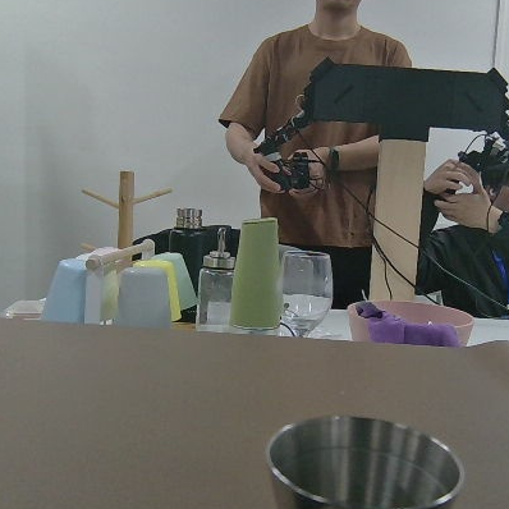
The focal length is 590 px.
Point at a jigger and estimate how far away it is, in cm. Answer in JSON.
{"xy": [365, 487], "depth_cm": 15.6}
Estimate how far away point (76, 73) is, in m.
2.499
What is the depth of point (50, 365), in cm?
55.2
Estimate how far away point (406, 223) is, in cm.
129.4
